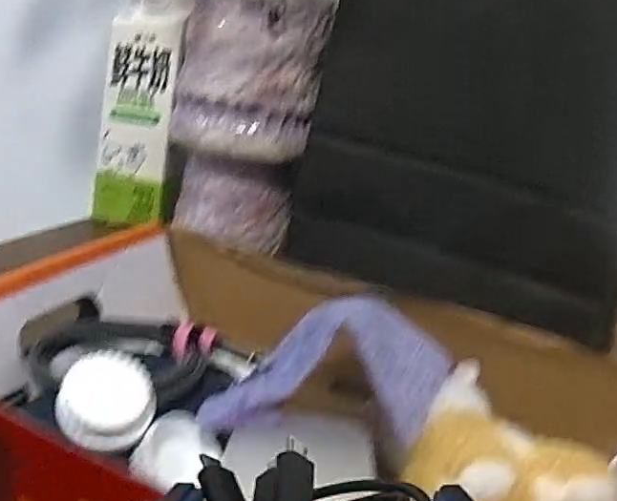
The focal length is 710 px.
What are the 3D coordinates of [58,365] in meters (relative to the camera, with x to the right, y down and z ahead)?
(-0.130, 0.058, 0.349)

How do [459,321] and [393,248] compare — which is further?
[393,248]

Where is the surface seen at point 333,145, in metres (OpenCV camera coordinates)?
(0.020, -0.083, 0.557)

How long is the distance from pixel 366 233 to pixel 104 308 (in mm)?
233

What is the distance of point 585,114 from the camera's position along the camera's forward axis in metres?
0.466

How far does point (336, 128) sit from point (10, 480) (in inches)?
15.36

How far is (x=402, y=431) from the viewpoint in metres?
0.278

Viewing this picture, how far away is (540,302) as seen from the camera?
503 mm

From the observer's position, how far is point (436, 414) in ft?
1.003

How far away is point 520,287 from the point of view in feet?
1.667

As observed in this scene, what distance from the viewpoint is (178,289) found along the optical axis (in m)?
0.459

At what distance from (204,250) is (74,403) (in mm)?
186

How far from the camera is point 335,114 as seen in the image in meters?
0.552

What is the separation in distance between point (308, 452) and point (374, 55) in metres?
0.343

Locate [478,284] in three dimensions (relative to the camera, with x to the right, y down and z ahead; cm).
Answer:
(12.7, 2.5, 52.2)

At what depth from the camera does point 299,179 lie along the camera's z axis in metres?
0.572

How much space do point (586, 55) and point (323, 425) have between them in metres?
0.323

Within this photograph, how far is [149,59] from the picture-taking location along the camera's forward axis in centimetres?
63.4

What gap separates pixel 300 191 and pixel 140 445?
0.324m

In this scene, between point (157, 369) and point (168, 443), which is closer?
point (168, 443)

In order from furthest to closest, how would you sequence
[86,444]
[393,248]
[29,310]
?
[393,248], [29,310], [86,444]

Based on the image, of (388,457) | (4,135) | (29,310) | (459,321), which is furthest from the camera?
(4,135)

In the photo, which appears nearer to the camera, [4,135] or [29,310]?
[29,310]
